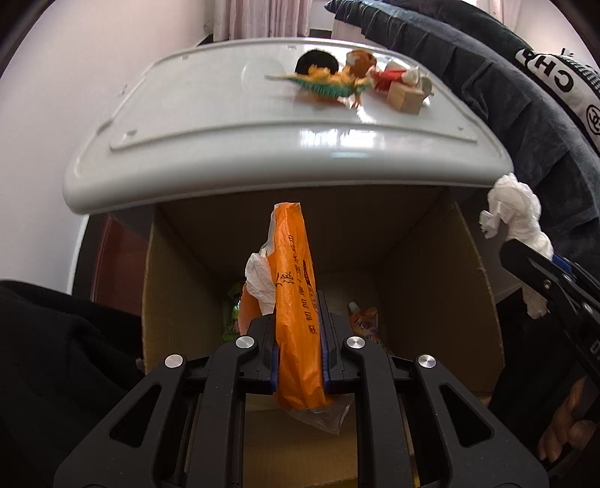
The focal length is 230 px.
(1) Tell me by how much the spot at (197, 216) is farther from the camera than the spot at (413, 383). Round it.
Solution: 7 inches
(2) Can you tell how far the spot at (339, 219) is from the camera? Round it.
Solution: 11 inches
(3) What's the straight distance from the spot at (451, 212) over to the spot at (339, 219)? Round it.
Solution: 6 inches
(4) Which lies at the greater depth: the spot at (182, 162) or the spot at (484, 334)?
Solution: the spot at (484, 334)
